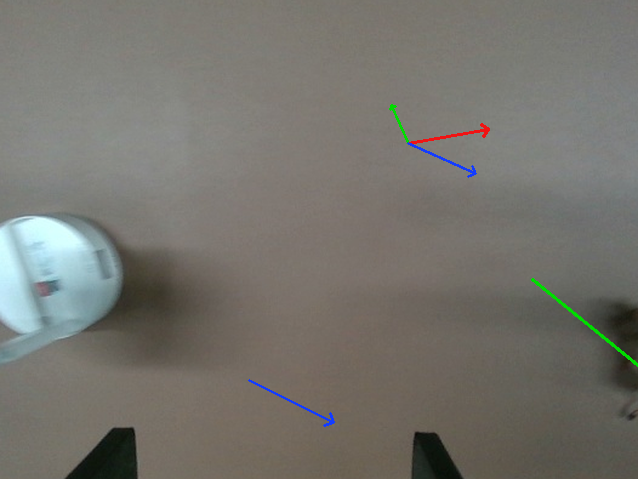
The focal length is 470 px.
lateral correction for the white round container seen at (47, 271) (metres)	left: 0.23
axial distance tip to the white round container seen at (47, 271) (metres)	0.27
